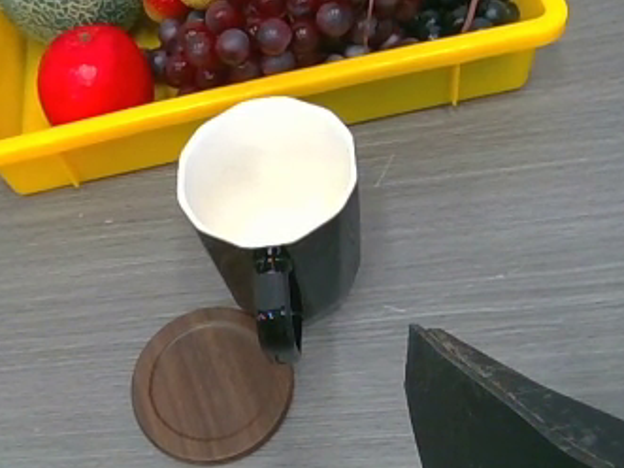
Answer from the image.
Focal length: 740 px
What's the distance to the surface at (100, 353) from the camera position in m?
About 0.418 metres.
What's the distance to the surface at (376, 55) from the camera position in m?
About 0.432 metres.
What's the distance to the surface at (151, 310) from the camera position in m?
About 0.431 metres.
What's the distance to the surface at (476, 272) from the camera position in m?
About 0.424 metres.
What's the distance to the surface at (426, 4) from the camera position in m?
About 0.468 metres.
